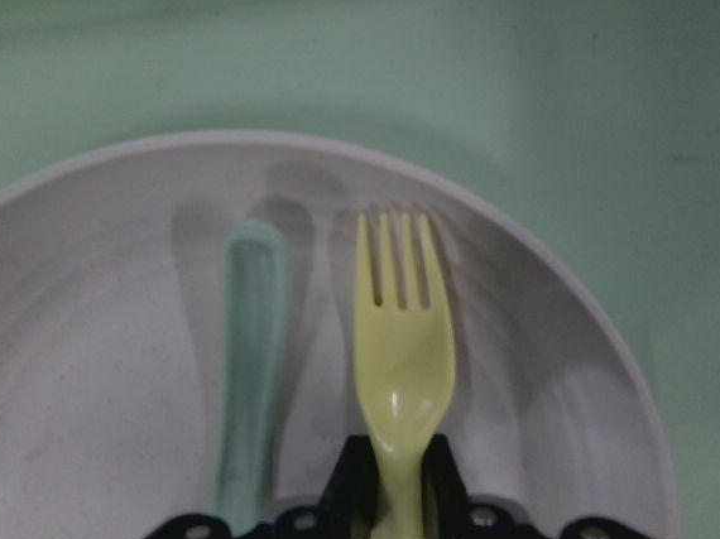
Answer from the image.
Input: Report the depth value at the fork at (403, 350). I need it in cm. Just the number.
Output: 14.5
Input: How far does the camera sit from the plate at (94, 375)? I need it in cm. Just the number.
Output: 14.4
Input: Measure the straight-line distance from the point at (697, 139) to the fork at (403, 350). I need it in cm. Just the number.
Output: 9.4
Input: How far is the point at (647, 317) from the plate at (94, 375)? I need it in cm. Just the number.
Output: 14.3
Input: What's the depth of the point at (697, 139) in this frame? I need it in cm. Just the number.
Output: 15.1
Input: How far from the point at (262, 200) is the point at (654, 4)? I need it in cm. Just the number.
Output: 11.1
